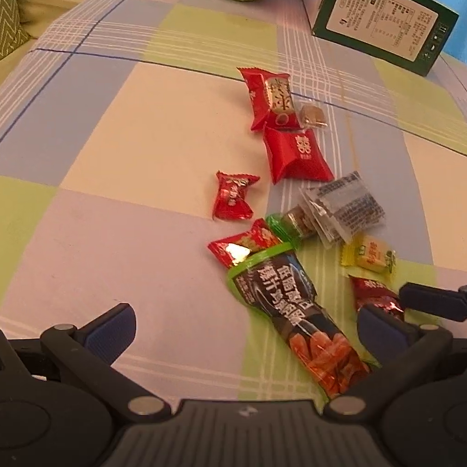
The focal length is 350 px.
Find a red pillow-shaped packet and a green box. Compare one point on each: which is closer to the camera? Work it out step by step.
Red pillow-shaped packet: at (293, 153), depth ≈ 24.5 cm
Green box: at (360, 7), depth ≈ 39.4 cm
Comparison: 24.5 < 39.4
Closer to the camera: red pillow-shaped packet
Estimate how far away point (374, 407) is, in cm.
5.9
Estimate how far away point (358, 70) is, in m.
0.41
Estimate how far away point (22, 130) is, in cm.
23.5
